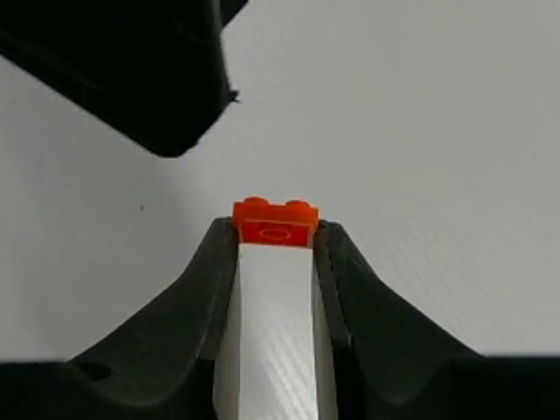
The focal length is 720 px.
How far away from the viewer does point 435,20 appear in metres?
0.366

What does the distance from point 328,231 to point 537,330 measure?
23.9 cm

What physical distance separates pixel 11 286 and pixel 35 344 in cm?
2.8

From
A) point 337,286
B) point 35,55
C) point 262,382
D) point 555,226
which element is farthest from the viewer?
point 555,226

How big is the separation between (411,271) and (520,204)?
66 mm

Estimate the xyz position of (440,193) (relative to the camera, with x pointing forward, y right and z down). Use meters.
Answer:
(0.350, 0.079, -0.008)

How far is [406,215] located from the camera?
347mm

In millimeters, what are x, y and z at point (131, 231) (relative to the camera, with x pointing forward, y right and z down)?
(333, -68, 10)

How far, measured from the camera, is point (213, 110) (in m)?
0.094

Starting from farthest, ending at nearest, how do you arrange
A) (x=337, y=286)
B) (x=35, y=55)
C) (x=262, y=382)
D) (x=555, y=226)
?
(x=555, y=226) > (x=262, y=382) > (x=337, y=286) > (x=35, y=55)

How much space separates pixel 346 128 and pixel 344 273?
24.3 centimetres

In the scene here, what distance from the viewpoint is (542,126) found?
36.1 cm

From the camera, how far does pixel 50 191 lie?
333 millimetres

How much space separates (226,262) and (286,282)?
216 millimetres

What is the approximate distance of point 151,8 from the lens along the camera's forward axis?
0.084 m

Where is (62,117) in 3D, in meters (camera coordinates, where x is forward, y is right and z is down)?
(0.339, -0.103, -0.044)

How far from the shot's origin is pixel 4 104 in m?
0.337

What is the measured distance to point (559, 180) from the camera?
14.07 inches

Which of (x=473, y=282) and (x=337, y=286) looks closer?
(x=337, y=286)

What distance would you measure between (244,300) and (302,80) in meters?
0.111

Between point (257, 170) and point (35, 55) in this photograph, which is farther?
point (257, 170)

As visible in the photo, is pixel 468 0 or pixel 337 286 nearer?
pixel 337 286

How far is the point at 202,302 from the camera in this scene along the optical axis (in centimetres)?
10.2
